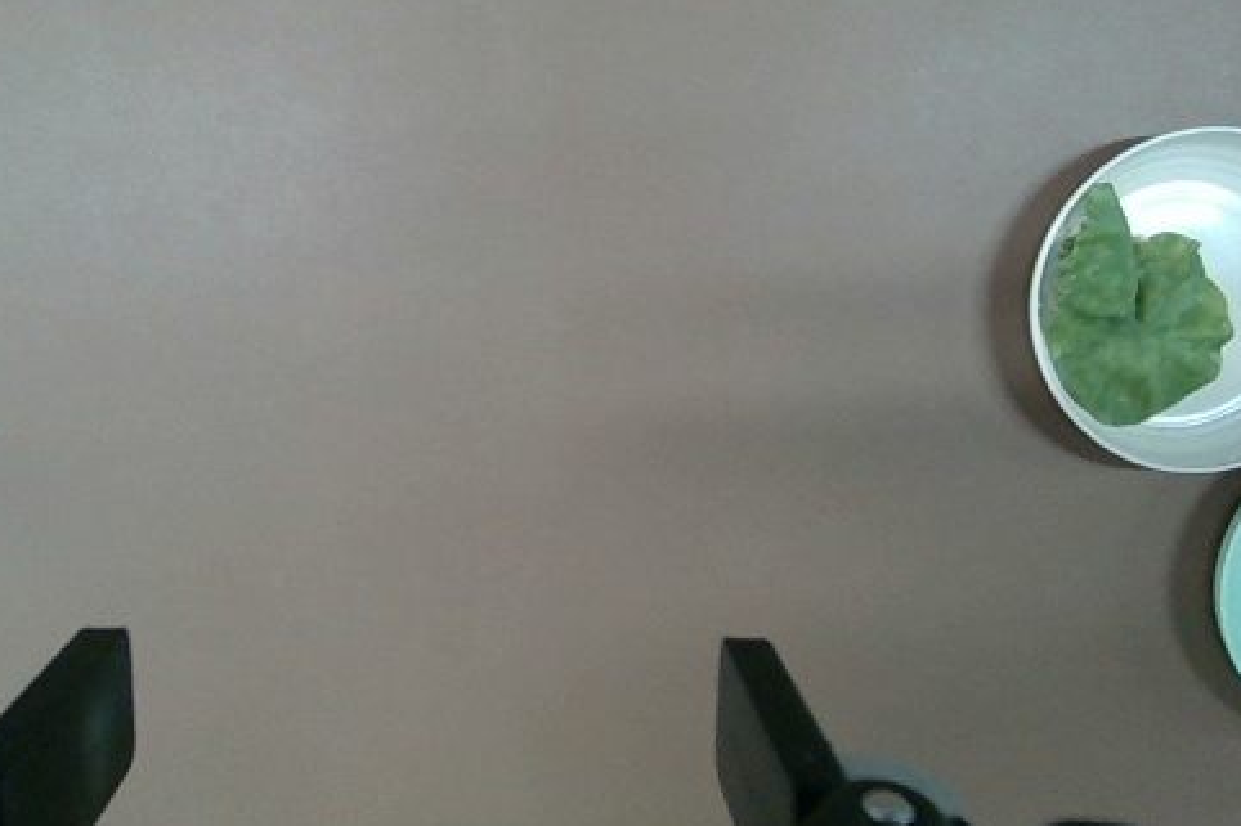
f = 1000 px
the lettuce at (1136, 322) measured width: 4.5 inches
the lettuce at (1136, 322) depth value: 22.4 inches
